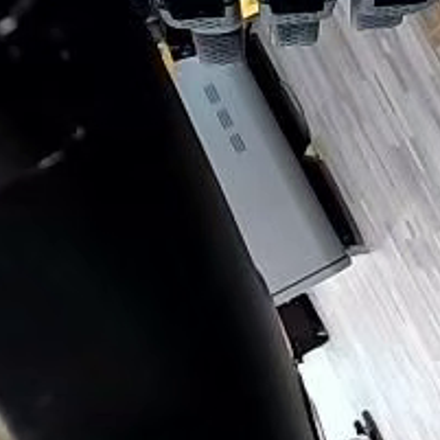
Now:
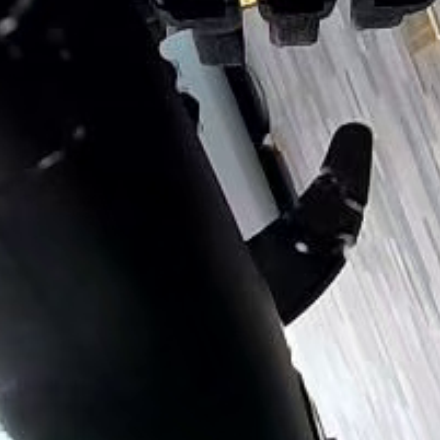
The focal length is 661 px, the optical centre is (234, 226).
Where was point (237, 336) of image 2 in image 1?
on the gripper
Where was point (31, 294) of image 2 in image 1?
on the gripper
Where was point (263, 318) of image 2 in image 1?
on the gripper
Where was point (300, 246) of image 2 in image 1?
moved
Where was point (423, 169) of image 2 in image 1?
out of view
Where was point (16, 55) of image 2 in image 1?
on the gripper
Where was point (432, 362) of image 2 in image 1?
out of view
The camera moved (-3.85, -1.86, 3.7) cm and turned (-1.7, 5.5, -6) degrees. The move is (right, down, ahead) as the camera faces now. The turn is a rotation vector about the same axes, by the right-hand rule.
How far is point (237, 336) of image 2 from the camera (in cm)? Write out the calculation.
Match in image 1: it moves with the camera, so can't triangulate
Depth ~ 5.8 cm
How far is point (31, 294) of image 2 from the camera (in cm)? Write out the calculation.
Match in image 1: it moves with the camera, so can't triangulate
Depth ~ 5.1 cm
